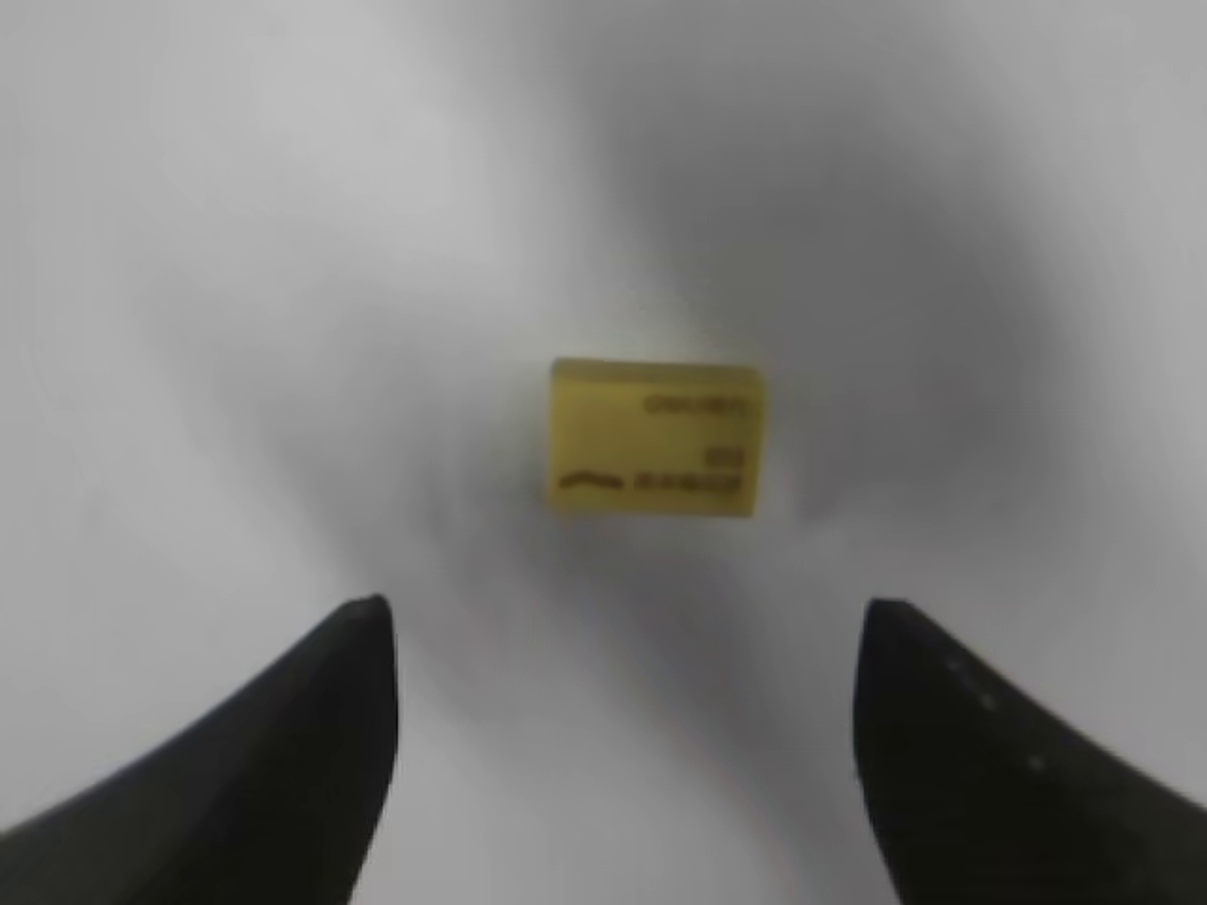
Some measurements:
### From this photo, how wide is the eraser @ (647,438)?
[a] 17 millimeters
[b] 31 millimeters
[b] 31 millimeters

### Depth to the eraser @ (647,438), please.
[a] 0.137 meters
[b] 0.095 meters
[a] 0.137 meters

